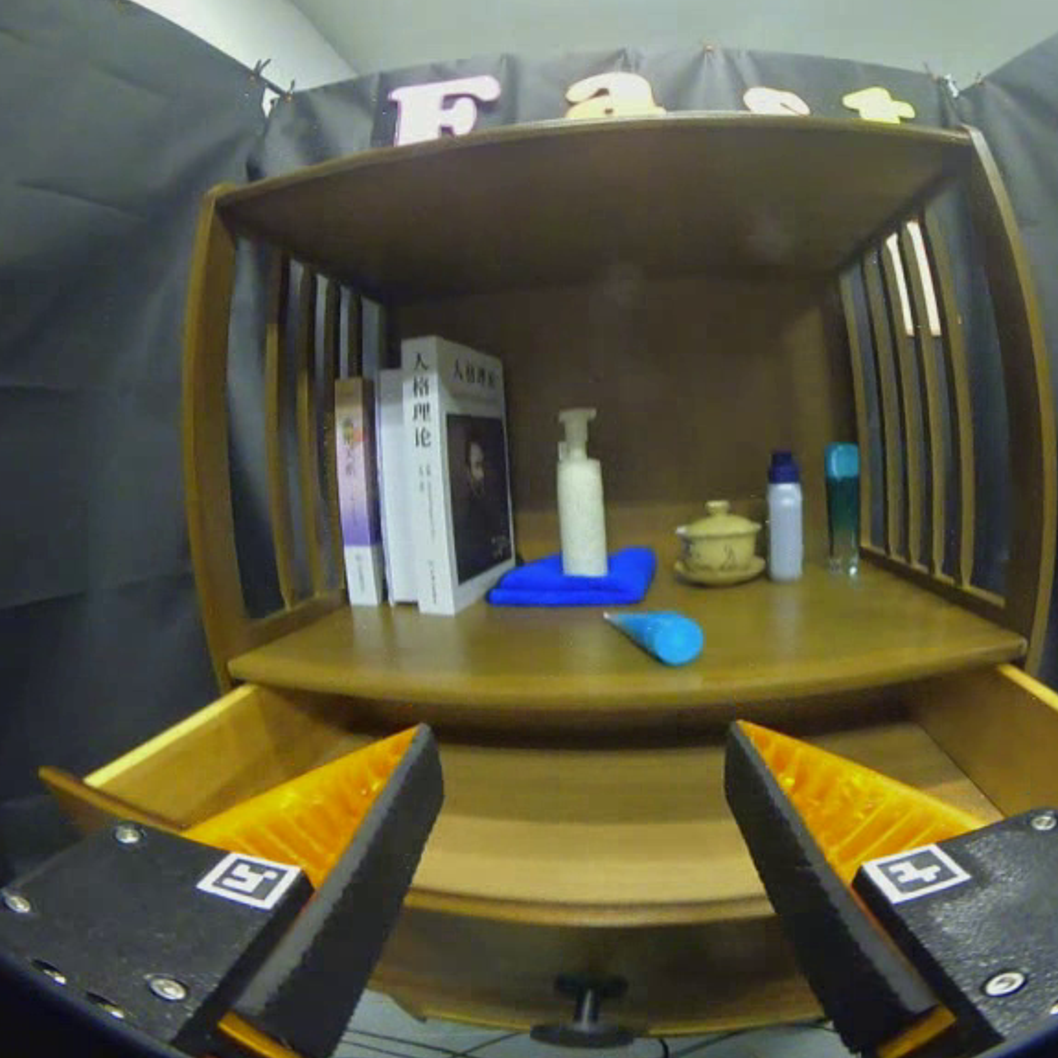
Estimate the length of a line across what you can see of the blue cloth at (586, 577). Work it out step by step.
True size ≈ 13.9 cm
Edges: (498, 582), (653, 574)
Size in pixels = sqrt((653 - 498)^2 + (582 - 574)^2) = 155 px
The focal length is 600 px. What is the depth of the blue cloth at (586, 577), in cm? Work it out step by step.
Depth = focal length * true size / size in pixels = 600 * 13.9 / 155 = 53.8 cm
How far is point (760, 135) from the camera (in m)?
0.306
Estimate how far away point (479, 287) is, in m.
0.633
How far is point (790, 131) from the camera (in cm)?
29.8
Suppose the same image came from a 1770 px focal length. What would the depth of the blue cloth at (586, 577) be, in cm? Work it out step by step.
Depth = focal length * true size / size in pixels = 1770 * 13.9 / 155 = 158.7 cm
